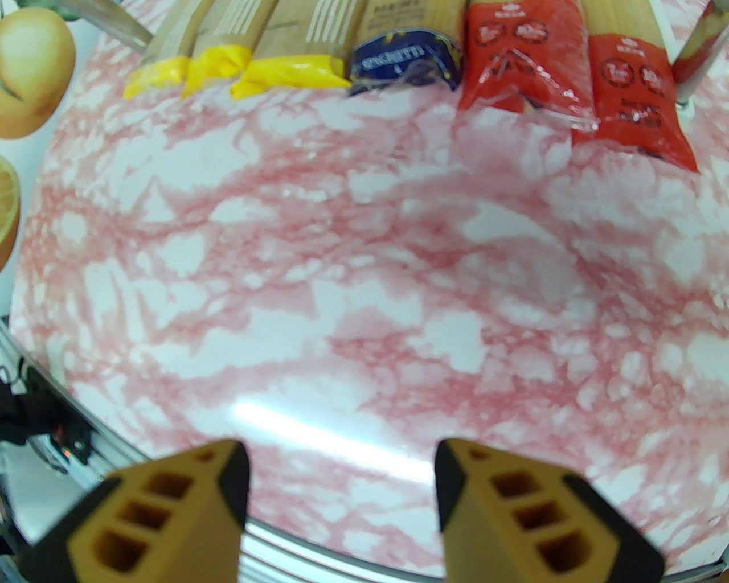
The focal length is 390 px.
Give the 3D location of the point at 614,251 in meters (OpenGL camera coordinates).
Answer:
(0.196, 0.018, -0.217)

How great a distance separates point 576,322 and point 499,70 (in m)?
0.171

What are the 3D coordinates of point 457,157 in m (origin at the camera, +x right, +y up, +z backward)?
(0.086, 0.088, -0.263)

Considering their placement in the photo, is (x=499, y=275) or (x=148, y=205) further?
(x=148, y=205)

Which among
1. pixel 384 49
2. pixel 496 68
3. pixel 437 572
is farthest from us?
pixel 437 572

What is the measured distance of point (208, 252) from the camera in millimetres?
322

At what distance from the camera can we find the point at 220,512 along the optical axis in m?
0.066

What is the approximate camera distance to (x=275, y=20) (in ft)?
0.710

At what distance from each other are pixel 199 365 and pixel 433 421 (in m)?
0.201

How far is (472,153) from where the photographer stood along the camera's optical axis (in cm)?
25.9

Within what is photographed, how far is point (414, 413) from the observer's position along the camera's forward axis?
25.1cm

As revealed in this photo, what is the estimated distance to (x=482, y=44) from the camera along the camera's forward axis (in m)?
0.165

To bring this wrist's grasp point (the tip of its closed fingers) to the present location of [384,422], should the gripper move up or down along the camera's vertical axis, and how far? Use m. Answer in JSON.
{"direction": "down", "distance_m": 0.056}

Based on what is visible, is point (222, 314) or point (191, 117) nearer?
point (222, 314)

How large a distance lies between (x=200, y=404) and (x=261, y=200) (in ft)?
0.613

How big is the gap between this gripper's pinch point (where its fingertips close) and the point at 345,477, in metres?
0.200

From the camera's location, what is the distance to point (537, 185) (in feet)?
0.793

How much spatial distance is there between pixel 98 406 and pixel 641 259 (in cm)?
55.3

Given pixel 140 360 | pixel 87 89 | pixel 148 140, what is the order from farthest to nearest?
pixel 87 89 > pixel 148 140 > pixel 140 360

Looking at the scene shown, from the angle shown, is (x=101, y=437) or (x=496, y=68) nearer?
(x=496, y=68)

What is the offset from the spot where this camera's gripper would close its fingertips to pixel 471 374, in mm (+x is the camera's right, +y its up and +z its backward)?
(86, -19, -153)

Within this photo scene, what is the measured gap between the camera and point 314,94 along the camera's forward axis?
0.309m

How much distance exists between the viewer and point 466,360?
245 millimetres

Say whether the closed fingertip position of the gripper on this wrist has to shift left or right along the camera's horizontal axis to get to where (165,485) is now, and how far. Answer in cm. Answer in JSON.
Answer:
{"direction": "left", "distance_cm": 4.3}

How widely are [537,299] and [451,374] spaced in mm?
79

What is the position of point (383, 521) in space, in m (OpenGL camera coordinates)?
(0.032, -0.190, -0.246)

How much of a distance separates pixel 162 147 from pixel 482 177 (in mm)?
323
